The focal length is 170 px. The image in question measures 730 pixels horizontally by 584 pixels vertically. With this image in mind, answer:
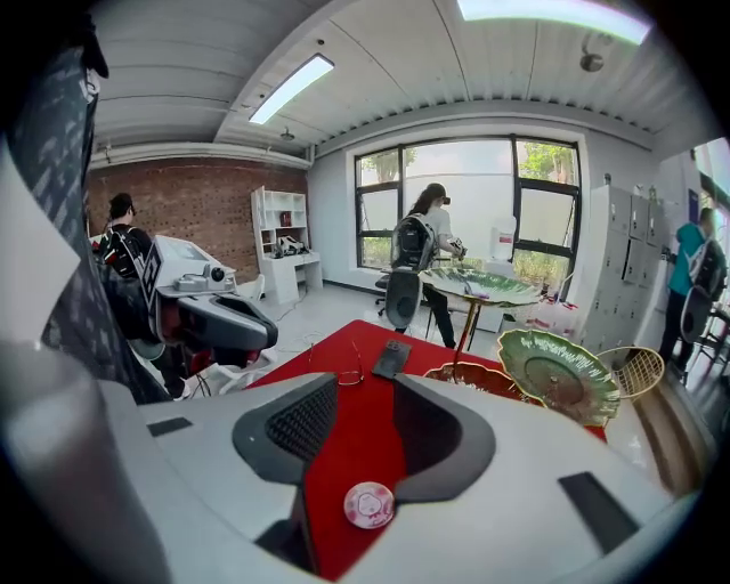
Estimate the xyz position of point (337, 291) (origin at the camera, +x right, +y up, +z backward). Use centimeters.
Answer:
(-53.9, -2.2, -340.2)

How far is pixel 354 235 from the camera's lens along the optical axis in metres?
3.345

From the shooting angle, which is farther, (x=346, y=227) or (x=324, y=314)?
(x=346, y=227)

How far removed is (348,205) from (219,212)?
2.259 meters

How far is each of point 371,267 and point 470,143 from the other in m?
2.752

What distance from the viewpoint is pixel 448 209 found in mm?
2328

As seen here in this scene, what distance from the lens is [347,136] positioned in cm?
241.5

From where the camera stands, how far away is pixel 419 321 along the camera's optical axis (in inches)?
89.11

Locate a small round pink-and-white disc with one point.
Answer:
[368,504]

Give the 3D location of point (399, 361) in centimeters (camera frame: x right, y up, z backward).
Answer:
(9.6, -19.1, -44.3)

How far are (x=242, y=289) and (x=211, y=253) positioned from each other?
81.5 cm

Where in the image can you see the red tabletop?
(341, 456)

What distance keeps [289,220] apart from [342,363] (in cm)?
334.1

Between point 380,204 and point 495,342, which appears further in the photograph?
point 380,204

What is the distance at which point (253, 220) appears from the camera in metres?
2.650

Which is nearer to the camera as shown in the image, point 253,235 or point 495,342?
point 495,342

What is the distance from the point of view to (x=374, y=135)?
2208 mm

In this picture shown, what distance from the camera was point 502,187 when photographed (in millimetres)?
1789

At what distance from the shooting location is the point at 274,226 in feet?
9.419
